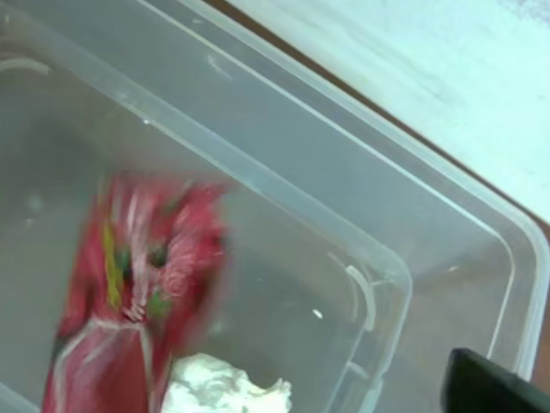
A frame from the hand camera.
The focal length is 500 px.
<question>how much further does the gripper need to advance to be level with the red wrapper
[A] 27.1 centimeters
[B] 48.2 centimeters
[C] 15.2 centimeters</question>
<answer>[C] 15.2 centimeters</answer>
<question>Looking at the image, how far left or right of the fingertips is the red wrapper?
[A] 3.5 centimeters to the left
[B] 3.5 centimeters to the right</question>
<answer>[A] 3.5 centimeters to the left</answer>
